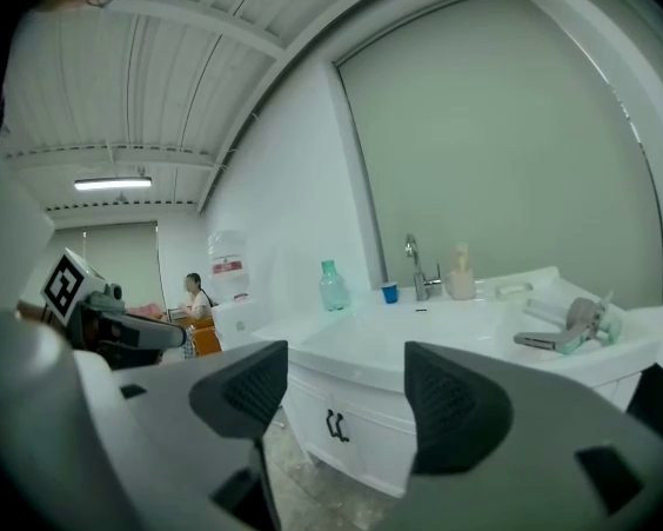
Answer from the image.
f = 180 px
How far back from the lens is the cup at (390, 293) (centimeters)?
Approximately 69.4cm.
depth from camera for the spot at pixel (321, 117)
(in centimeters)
Approximately 91.1cm.
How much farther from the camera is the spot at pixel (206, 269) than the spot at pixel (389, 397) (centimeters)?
Approximately 323.2cm.
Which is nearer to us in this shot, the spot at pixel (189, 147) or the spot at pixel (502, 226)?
The spot at pixel (502, 226).
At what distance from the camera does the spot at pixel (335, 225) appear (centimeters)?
Approximately 95.3cm.
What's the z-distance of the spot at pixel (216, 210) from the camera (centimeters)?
Approximately 268.2cm.
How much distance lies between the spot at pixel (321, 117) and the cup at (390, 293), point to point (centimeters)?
Approximately 112.4cm.
